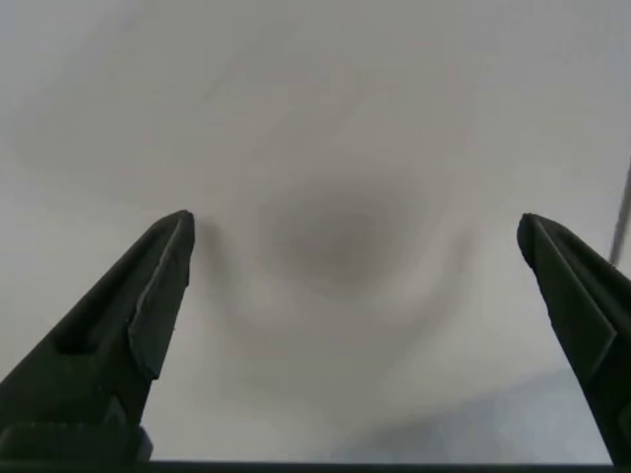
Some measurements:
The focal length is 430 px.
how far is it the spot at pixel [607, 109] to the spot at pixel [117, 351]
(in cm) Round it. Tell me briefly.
~16 cm
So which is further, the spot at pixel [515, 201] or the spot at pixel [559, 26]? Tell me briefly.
The spot at pixel [515, 201] is more distant.
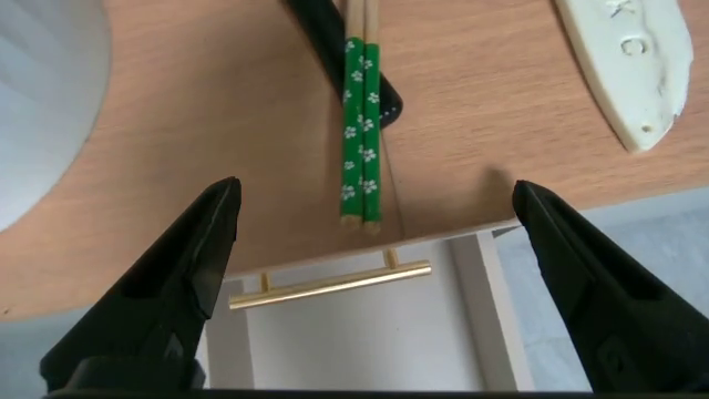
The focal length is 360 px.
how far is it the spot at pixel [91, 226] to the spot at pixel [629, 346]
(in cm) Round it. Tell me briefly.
~18 cm
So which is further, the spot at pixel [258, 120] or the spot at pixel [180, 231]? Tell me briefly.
The spot at pixel [258, 120] is more distant.
